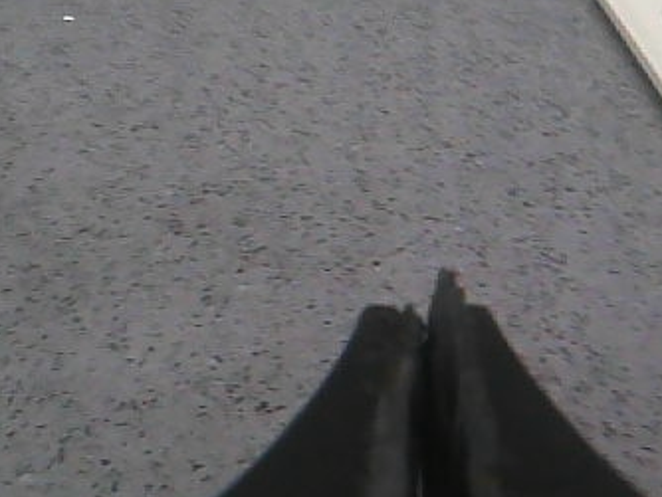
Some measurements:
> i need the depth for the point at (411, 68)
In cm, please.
39.1 centimeters
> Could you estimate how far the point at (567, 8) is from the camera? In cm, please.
42.5 centimeters
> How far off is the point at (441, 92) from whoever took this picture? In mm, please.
375 millimeters
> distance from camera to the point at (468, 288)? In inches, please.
11.3 inches
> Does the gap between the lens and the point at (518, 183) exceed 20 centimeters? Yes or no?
Yes
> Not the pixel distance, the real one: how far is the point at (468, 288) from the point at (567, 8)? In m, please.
0.195 meters
